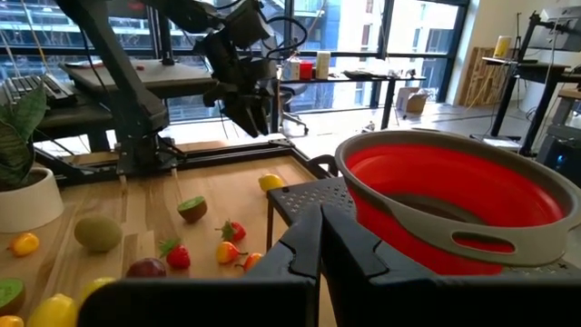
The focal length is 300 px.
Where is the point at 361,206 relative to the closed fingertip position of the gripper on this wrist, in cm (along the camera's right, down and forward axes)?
(4.6, 1.8, 14.6)

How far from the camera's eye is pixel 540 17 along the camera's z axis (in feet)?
8.71

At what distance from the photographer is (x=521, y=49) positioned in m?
2.79

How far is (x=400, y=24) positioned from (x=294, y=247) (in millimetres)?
4823

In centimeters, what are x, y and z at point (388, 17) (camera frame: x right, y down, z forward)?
(125.7, -201.6, 404.5)

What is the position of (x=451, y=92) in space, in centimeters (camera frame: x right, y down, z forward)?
(256.5, -118.9, 486.5)

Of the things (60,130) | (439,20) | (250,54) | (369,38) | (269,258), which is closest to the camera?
(269,258)

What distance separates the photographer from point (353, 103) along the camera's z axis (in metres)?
4.35

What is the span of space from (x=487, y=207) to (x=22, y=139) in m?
0.65

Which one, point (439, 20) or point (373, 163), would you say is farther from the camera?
point (439, 20)

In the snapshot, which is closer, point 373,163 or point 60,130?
point 373,163

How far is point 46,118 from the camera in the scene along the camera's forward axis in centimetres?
82.1

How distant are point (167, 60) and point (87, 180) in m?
0.86

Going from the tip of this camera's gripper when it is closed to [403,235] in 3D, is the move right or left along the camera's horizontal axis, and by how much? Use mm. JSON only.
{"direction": "right", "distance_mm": 72}

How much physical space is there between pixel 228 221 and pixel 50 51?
367.9 cm

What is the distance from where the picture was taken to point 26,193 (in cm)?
46.8

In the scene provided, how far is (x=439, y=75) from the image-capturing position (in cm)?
481.2

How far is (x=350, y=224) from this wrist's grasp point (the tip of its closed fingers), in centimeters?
2.3

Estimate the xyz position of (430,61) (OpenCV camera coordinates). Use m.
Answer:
(2.113, -1.620, 4.633)

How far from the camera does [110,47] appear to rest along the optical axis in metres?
0.59

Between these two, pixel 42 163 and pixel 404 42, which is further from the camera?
pixel 404 42

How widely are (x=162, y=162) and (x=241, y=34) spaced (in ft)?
1.18

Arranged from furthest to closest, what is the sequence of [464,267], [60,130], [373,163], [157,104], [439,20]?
[439,20], [60,130], [157,104], [373,163], [464,267]

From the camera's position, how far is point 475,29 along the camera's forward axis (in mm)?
4381

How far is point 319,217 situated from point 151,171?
2.199 feet

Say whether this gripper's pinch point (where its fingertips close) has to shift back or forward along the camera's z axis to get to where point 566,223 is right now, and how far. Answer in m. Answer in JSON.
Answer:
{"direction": "forward", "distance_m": 0.081}

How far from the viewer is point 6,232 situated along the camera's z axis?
1.561 feet
